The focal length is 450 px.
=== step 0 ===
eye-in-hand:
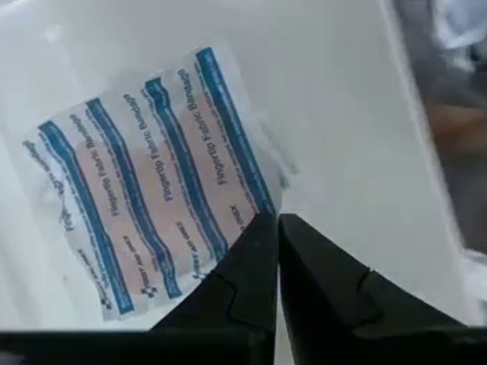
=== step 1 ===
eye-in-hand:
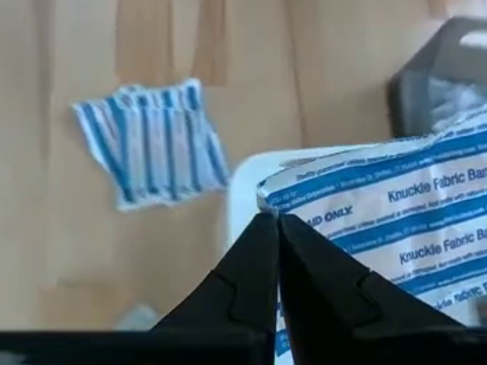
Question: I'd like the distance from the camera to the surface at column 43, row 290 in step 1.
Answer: Approx. 28.8 cm.

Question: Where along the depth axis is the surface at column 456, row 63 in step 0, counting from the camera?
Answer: Approx. 19.0 cm.

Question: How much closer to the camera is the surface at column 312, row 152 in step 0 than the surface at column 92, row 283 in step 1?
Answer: 9.6 cm.

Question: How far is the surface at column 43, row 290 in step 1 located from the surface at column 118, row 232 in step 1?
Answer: Approx. 5.8 cm.

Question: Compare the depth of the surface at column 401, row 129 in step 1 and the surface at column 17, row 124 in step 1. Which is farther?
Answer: The surface at column 401, row 129 in step 1.

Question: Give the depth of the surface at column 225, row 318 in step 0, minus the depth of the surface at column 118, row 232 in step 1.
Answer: -24.5 cm.

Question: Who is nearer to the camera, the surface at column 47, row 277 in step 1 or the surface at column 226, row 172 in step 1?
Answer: The surface at column 47, row 277 in step 1.

